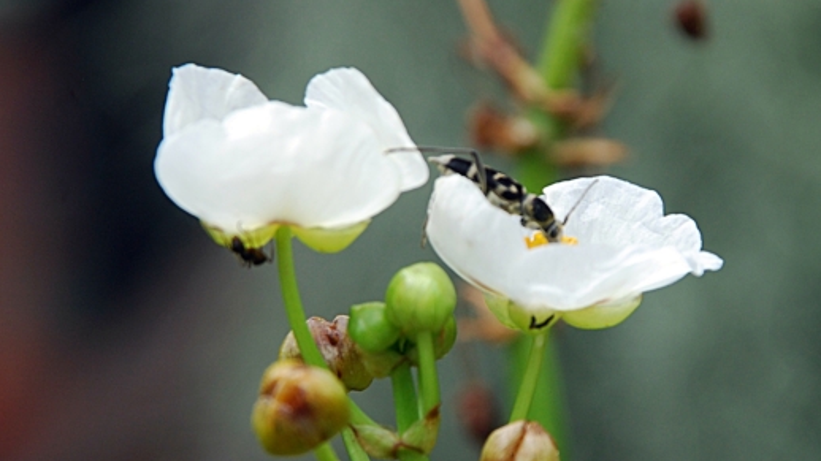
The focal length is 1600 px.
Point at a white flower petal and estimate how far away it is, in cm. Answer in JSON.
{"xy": [566, 268], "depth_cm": 15.5}
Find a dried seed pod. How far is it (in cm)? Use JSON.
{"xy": [298, 409], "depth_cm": 14.2}
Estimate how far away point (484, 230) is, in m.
0.152
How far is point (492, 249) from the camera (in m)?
0.153
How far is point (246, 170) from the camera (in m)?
0.152
